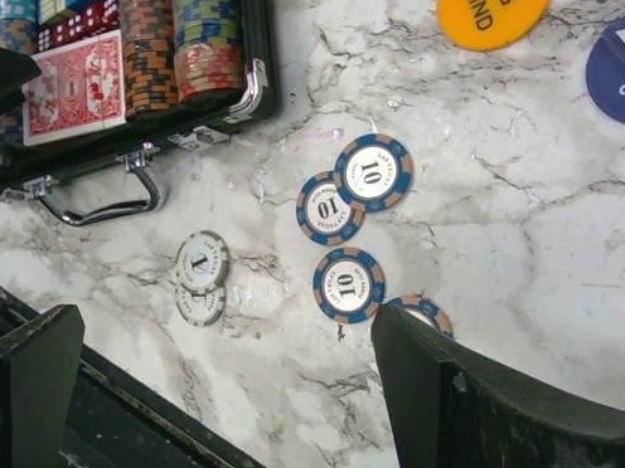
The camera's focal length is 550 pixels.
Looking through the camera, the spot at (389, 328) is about 13 cm away.
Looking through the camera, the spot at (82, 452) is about 39 cm away.
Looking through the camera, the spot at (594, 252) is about 24 cm away.
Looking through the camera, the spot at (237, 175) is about 33 cm away.
